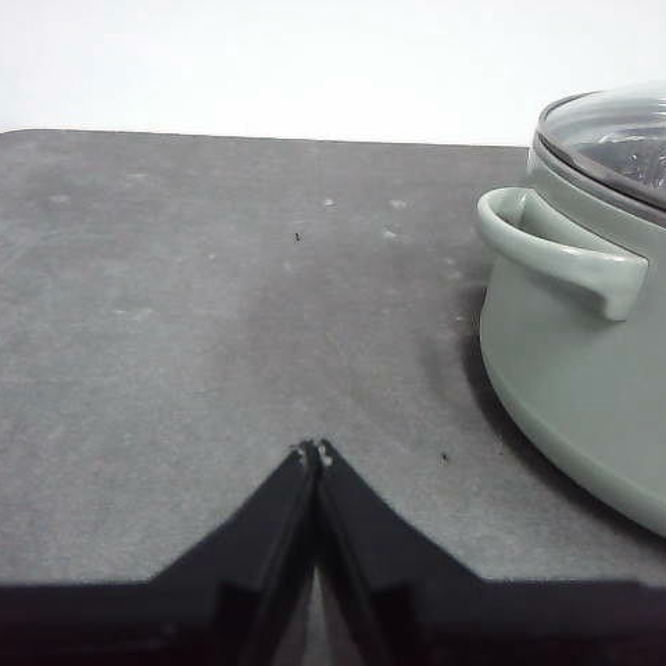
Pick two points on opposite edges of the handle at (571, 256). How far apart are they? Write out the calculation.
Physical span ≈ 6.7 cm
Opposite edges: (480, 200), (635, 295)
Span in pixels = sqrt((635 - 480)^2 + (295 - 200)^2) = 182 px
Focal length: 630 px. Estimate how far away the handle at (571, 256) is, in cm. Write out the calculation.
Distance = focal length * physical span / span in pixels = 630 * 6.7 / 182 = 23.2 cm
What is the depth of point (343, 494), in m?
0.104
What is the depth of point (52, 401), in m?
0.330
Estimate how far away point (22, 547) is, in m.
0.253
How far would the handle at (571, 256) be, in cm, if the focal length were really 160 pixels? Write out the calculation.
Distance = focal length * physical span / span in pixels = 160 * 6.7 / 182 = 5.9 cm
